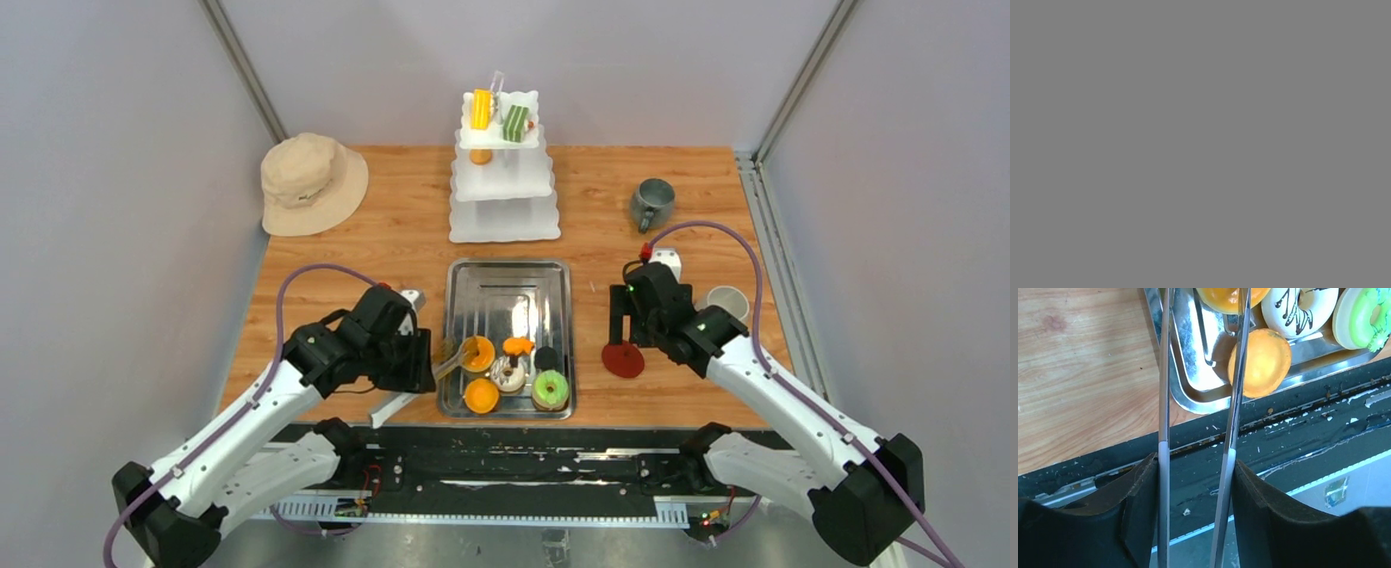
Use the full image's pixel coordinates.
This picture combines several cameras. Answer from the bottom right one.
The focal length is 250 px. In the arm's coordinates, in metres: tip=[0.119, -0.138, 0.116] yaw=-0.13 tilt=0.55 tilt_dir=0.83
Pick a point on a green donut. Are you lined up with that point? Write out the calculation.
Green donut: pixel (1367, 318)
Where the gripper would land: (1160, 404)
Offset right in the picture ≈ 0.193 m
Offset up in the picture ≈ 0.080 m
Picture right, in the arm's axes = (cos(yaw), sin(yaw)) = (cos(-0.13), sin(-0.13)) = (0.992, -0.130)
Picture up, in the arm's axes = (-sin(yaw), cos(yaw)) = (0.130, 0.992)
Move = offset right × picture right + offset up × picture up = 0.193 × (0.992, -0.130) + 0.080 × (0.130, 0.992) = (0.202, 0.054) m
Goal = tip + move = (0.119, -0.138) + (0.202, 0.054) = (0.321, -0.084) m
Length of the move = √(0.202² + 0.054²) = 0.209 m
Lined up (within 0.02 m)? 0.209 ≥ 0.02, so no
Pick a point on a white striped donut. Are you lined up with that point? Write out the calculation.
White striped donut: pixel (1298, 312)
Where the gripper would land: (1160, 404)
Offset right in the picture ≈ 0.114 m
Offset up in the picture ≈ 0.084 m
Picture right, in the arm's axes = (cos(yaw), sin(yaw)) = (cos(-0.13), sin(-0.13)) = (0.992, -0.130)
Picture up, in the arm's axes = (-sin(yaw), cos(yaw)) = (0.130, 0.992)
Move = offset right × picture right + offset up × picture up = 0.114 × (0.992, -0.130) + 0.084 × (0.130, 0.992) = (0.124, 0.069) m
Goal = tip + move = (0.119, -0.138) + (0.124, 0.069) = (0.243, -0.069) m
Length of the move = √(0.124² + 0.069²) = 0.142 m
Lined up (within 0.02 m)? 0.142 ≥ 0.02, so no
